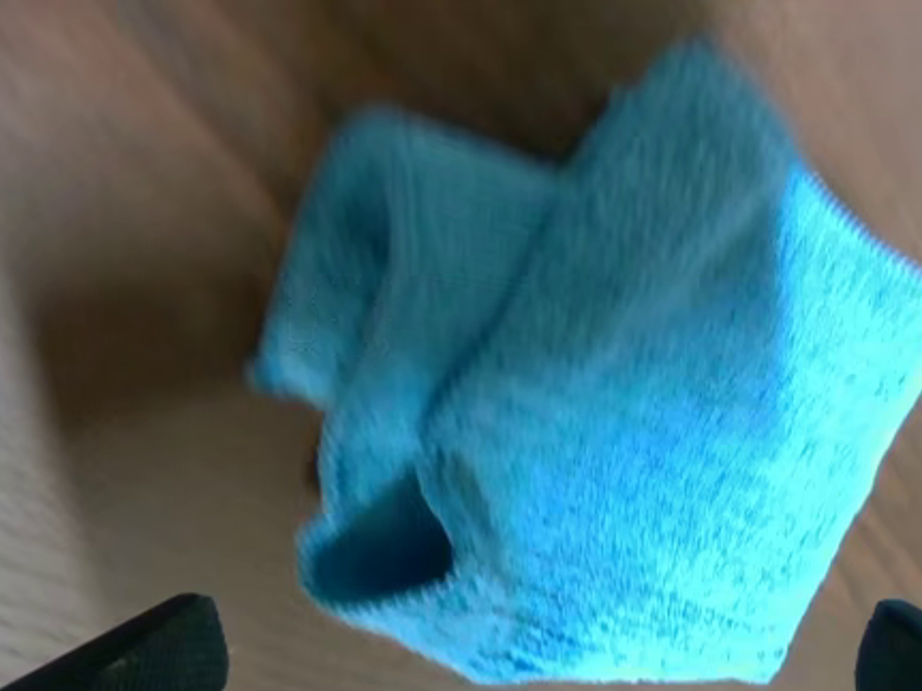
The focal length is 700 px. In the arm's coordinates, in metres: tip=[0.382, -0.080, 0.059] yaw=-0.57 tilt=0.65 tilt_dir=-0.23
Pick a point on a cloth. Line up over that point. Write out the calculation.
Cloth: pixel (610, 345)
Where the gripper would land: (396, 522)
Gap right in the picture: about 0.040 m
Gap up in the picture: about 0.030 m
Picture right, in the arm's axes = (cos(yaw), sin(yaw)) = (cos(-0.57), sin(-0.57)) = (0.842, -0.540)
Picture up, in the arm's axes = (-sin(yaw), cos(yaw)) = (0.540, 0.842)
Move = gap right * picture right + gap up * picture up = 0.040 * (0.842, -0.540) + 0.030 * (0.540, 0.842) = (0.050, 0.004) m
New position = tip + move = (0.382, -0.080) + (0.050, 0.004) = (0.432, -0.076) m
Length of the move = sqrt(0.050^2 + 0.004^2) = 0.050 m
Lined up to begin with (within 0.02 m)? 0.050 >= 0.02, so no
